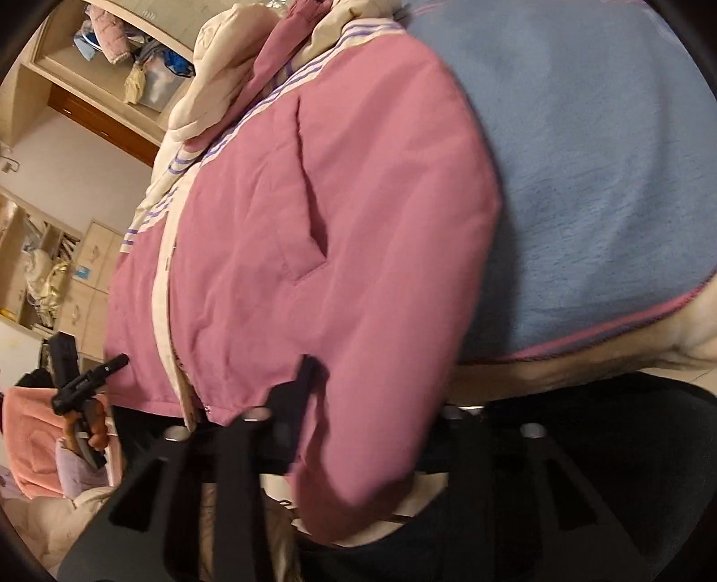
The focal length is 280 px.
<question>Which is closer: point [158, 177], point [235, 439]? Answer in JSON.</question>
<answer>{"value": "point [235, 439]"}</answer>
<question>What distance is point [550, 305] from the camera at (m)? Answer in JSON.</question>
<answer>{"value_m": 0.065}</answer>
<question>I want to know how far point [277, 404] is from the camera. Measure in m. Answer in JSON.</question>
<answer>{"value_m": 0.082}</answer>
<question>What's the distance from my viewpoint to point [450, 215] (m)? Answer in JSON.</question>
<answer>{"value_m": 0.071}</answer>
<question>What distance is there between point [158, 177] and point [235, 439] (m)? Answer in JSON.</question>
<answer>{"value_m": 0.437}</answer>
